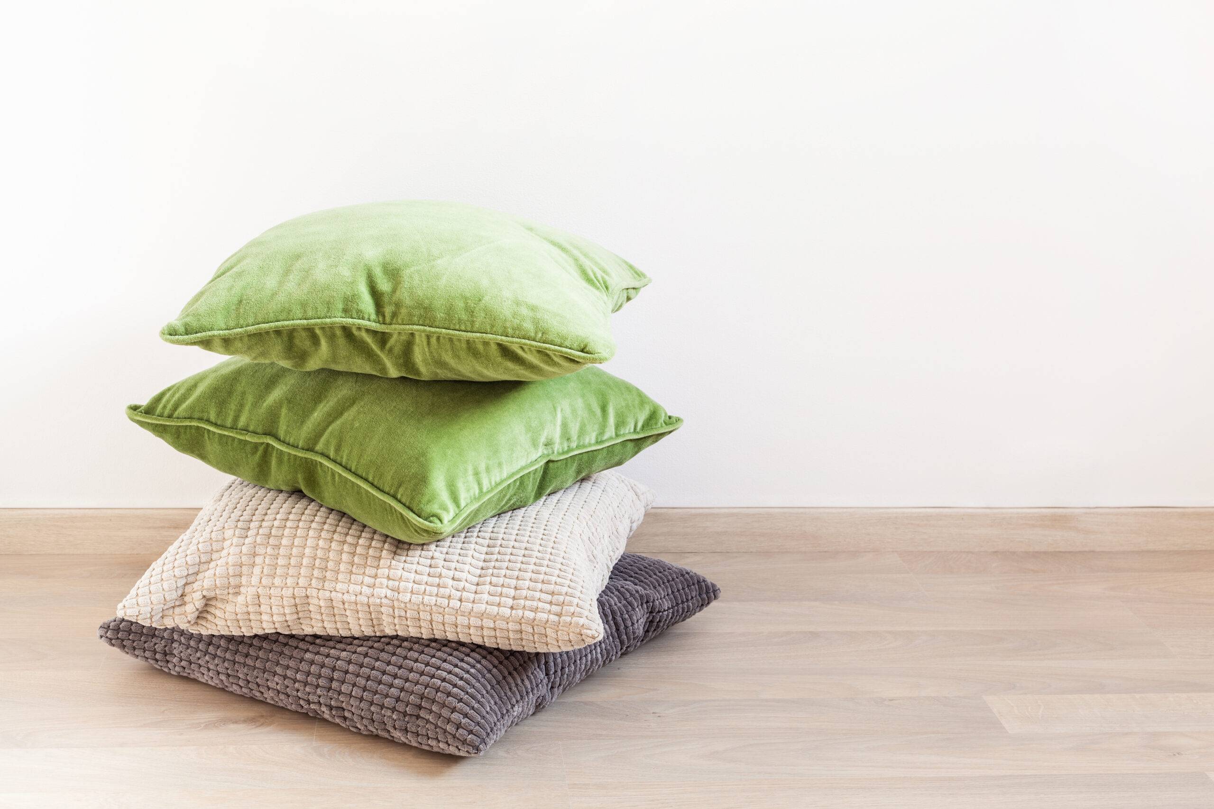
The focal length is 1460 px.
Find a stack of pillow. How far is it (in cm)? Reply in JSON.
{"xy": [407, 478], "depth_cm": 124.5}
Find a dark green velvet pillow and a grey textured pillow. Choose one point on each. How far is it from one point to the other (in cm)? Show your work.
Dark green velvet pillow: pixel (403, 436), depth ≈ 127.5 cm
Grey textured pillow: pixel (420, 669), depth ≈ 126.6 cm
Offset across the image ≈ 20.4 cm
Depth offset = 127.5 - 126.6 = 0.9 cm
Total distance = √(offset across the image² + depth offset²) = √(20.4² + 0.9²) = 20.4 cm
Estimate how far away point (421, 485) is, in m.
1.239
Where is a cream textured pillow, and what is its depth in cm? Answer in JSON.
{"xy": [395, 577], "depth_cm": 127.2}
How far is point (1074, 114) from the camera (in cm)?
162.3
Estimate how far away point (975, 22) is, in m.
1.588
